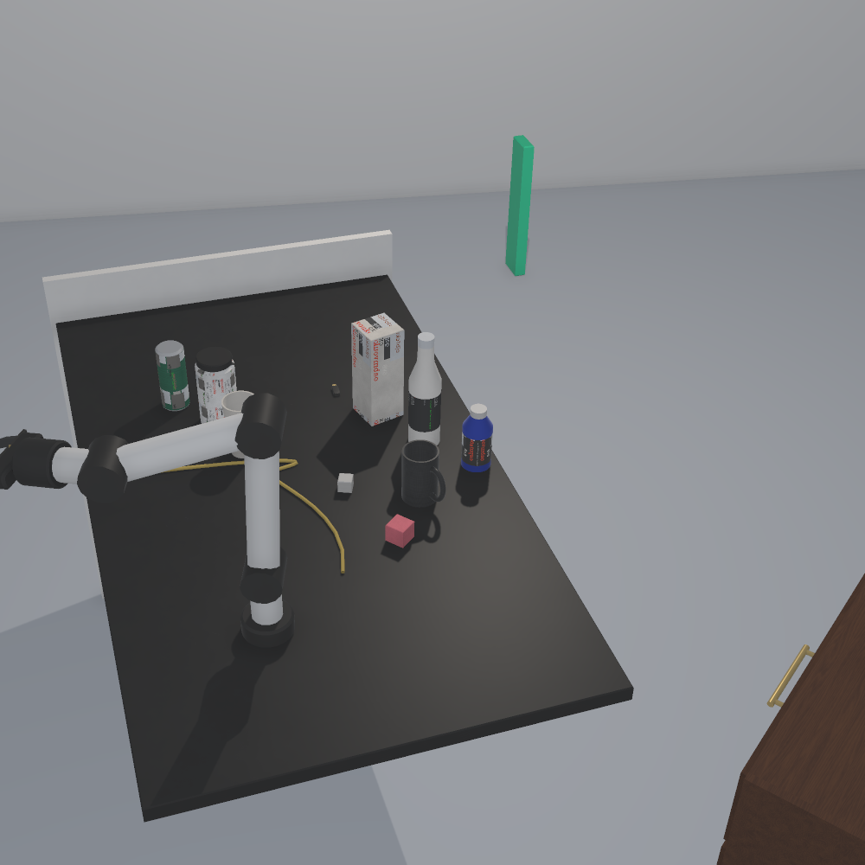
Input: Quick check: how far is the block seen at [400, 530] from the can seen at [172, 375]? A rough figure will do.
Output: Around 0.6 metres.
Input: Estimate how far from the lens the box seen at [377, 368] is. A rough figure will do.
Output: Approximately 2.4 metres.
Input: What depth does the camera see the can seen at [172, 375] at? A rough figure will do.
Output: 2.4 metres from the camera.
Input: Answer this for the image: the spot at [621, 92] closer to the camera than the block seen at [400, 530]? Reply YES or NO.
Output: NO
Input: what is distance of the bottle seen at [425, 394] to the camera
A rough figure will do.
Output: Somewhere near 2.3 metres.
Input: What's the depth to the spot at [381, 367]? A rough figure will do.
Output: Depth: 2.4 metres.
